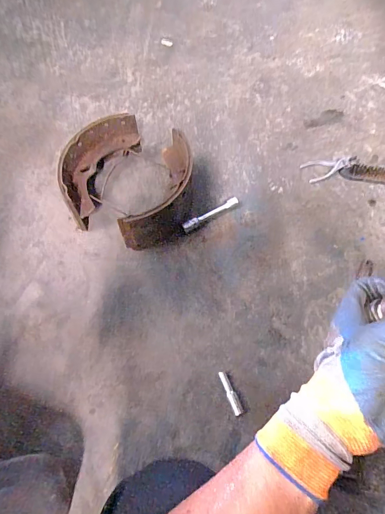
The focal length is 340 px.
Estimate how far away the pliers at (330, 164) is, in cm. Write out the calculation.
Edge pixels: (300, 168), (355, 157)
Real span across the line of sight ~ 14.3 cm
Span in pixels = sqrt((355 - 300)**2 + (168 - 157)**2) = 56 px
Depth = focal length * real span / span in pixels = 340 * 14.3 / 56 = 86.8 cm
